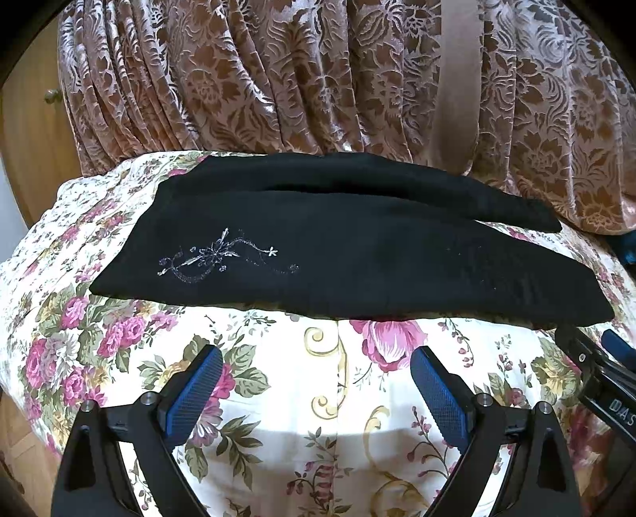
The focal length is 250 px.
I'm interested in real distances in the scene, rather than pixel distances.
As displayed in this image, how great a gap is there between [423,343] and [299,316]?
0.10m

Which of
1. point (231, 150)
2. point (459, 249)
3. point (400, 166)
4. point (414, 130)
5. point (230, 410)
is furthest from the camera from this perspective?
point (231, 150)

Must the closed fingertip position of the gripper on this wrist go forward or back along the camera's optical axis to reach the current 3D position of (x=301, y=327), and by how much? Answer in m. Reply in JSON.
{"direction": "forward", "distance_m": 0.061}

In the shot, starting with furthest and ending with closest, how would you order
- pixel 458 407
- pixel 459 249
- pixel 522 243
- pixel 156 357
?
1. pixel 522 243
2. pixel 459 249
3. pixel 156 357
4. pixel 458 407

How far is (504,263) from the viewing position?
0.25 m

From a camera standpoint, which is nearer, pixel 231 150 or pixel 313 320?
pixel 313 320

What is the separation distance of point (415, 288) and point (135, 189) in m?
0.55

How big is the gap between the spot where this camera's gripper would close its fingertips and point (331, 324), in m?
0.07

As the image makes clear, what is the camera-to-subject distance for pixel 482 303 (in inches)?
8.03

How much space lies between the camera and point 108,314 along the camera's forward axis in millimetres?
185

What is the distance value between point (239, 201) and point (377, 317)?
0.752ft

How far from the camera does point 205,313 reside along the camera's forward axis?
194 millimetres

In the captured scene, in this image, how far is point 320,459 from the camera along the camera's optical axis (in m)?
0.12

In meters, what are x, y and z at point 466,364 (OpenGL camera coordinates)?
(0.124, -0.072, -0.165)

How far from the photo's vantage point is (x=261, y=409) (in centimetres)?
14.3

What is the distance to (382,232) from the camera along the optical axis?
0.27m

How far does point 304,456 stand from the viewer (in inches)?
4.92

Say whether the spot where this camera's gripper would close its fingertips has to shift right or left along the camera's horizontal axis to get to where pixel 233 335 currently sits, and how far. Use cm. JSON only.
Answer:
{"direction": "left", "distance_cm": 6.4}

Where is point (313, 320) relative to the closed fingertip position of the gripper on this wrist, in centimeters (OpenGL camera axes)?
(-0.2, -0.1, -6.7)

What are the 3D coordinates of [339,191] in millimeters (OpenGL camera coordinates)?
(33, 120, -329)

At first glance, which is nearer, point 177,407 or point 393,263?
point 177,407

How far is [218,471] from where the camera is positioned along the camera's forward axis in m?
0.11

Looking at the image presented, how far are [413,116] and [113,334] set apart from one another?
26.01 inches

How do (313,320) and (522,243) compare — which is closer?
(313,320)

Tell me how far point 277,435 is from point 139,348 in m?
0.14

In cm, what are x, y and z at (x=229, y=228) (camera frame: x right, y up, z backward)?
(-9.9, 5.6, -26.6)

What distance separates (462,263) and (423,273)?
61mm
